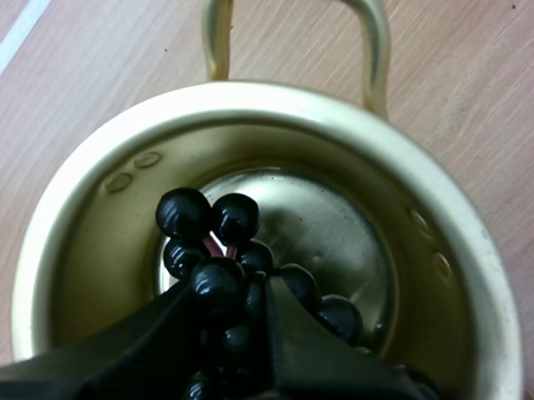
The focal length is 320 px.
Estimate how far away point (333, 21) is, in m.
0.160
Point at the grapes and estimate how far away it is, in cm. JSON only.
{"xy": [183, 212], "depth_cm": 11.6}
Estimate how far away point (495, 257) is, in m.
0.081
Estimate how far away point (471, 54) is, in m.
0.148
